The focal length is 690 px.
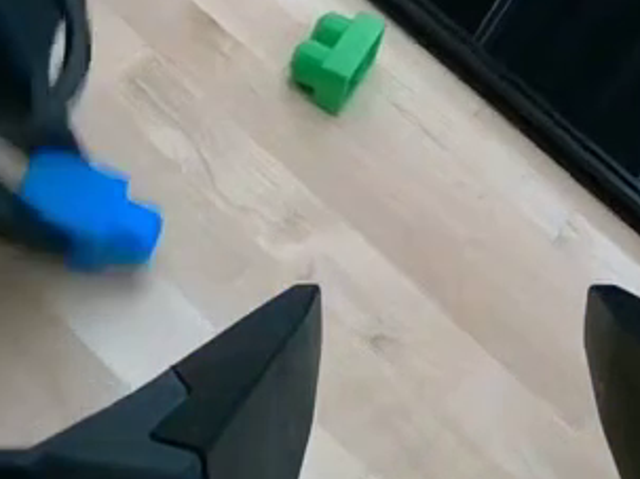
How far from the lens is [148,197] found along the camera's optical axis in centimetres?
35.3

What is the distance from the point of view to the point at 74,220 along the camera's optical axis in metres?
0.293

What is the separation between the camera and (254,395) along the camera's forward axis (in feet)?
0.238

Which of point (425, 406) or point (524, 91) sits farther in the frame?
point (524, 91)

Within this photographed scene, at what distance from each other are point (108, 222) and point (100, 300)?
0.136ft

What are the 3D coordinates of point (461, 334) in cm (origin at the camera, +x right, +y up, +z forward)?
(7.8, -5.1, 36.8)

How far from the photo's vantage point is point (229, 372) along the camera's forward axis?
0.075m

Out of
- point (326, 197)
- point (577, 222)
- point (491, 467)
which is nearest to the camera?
point (491, 467)

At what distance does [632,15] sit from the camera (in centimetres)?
139.7

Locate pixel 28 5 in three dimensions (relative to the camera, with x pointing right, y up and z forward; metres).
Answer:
(-0.090, 0.073, 0.217)

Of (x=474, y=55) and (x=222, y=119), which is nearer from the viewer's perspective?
(x=222, y=119)

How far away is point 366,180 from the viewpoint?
0.402m

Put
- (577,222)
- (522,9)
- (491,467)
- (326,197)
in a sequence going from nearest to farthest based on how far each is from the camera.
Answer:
1. (491,467)
2. (326,197)
3. (577,222)
4. (522,9)

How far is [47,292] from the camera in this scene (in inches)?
12.40

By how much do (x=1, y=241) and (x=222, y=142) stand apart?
0.399 ft

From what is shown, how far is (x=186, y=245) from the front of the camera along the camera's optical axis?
0.346 metres

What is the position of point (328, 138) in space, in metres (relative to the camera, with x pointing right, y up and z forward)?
(0.006, 0.061, 0.408)

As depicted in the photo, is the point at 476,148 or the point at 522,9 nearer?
the point at 476,148

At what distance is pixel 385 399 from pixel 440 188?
0.464 ft

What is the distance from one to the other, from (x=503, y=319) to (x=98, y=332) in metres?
0.212

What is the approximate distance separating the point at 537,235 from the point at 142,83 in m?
0.254

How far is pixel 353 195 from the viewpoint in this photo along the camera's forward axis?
1.291ft

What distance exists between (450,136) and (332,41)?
99mm
